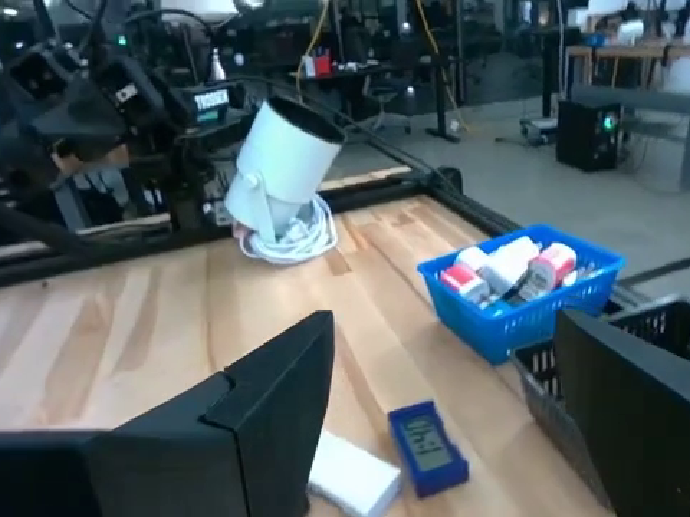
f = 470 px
(1) For the small blue-framed digital clock to reach the blue bin at column 493, row 335, which vertical direction in the image does it need to move?
Solution: up
(2) Is the small blue-framed digital clock more than 17 mm wide?
Solution: Yes.
(3) Camera stays still; the blue bin at column 493, row 335 moves. Right or left to be horizontally centred?
Solution: left
